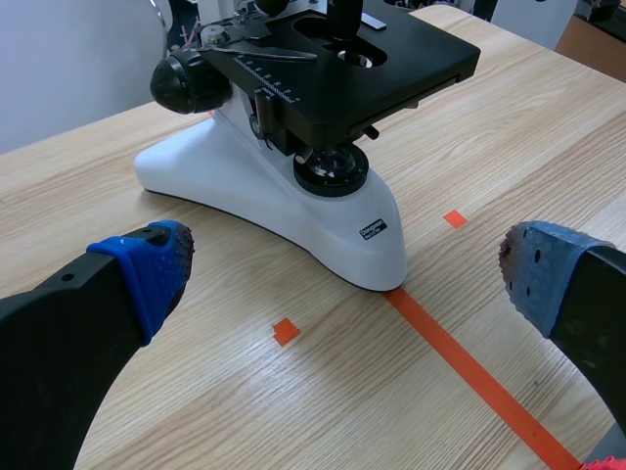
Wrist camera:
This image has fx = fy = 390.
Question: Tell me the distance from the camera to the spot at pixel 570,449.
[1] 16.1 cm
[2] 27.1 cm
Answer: 2

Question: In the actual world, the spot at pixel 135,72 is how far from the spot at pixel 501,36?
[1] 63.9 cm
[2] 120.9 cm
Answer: 2

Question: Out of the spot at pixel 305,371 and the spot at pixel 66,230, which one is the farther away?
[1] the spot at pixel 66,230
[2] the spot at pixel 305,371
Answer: 1

